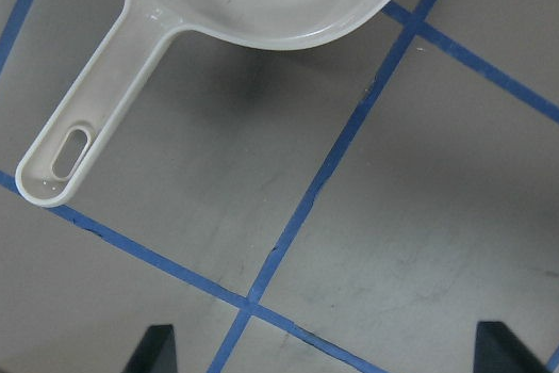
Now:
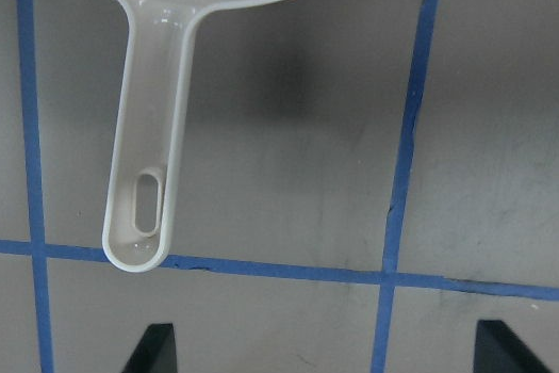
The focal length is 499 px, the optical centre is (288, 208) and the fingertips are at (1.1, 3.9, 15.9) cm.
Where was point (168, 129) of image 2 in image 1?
[116, 102]
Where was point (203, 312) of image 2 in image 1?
[79, 271]
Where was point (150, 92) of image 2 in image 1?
[116, 66]
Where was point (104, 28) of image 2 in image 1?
out of view
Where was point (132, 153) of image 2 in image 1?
[77, 108]
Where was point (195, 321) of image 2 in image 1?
[68, 276]
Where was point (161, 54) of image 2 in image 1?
[138, 40]
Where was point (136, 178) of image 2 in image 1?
[71, 130]
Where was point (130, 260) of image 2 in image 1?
[33, 192]
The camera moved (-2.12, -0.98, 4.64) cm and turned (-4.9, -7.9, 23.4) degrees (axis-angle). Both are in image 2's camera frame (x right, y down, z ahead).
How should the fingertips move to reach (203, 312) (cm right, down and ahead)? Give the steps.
Match in image 1: (79, 271)
Lens distortion: small
Without the rotation = (79, 271) rotated by (4.9, 7.9, -23.4) degrees = (187, 287)
Shift in y = 287 - 312 = -25 px
Pixels from centre = 287 - 208 = 79 px
Depth = (focal length · move down - pixels from centre · move ahead) / shift = (499 · (-0.98) - 79 · 4.64) / (-25) = (-489.02 - 366.56) / (-25) = -855.58 / (-25) = 34.2 cm
Right of the camera = (x - centre x) · depth / focal length = (203 - 288) · 34.2 / 499 = -5.8 cm
Down from the camera = (y - centre y) · depth / focal length = (312 - 208) · 34.2 / 499 = 7.1 cm
From the fingertips = (right, down, depth) - fingertips = (-5.8, 7.1, 34.2) - (1.1, 3.9, 15.9) = (-6.9, 3.2, 18.3) cm
Between the fingers? no
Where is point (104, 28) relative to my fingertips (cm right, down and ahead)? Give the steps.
Match in image 1: out of view, so can't triangulate
Depth ≈ 29.9 cm
Right of the camera = (x - centre x) · depth / focal length = (104 - 288) · 29.9 / 499 = -11.0 cm
Down from the camera = (y - centre y) · depth / focal length = (28 - 208) · 29.9 / 499 = -10.8 cm
From the fingertips = (right, down, depth) - fingertips = (-11.0, -10.8, 29.9) - (1.1, 3.9, 15.9) = (-12.1, -14.7, 14.0) cm
Between the fingers? no
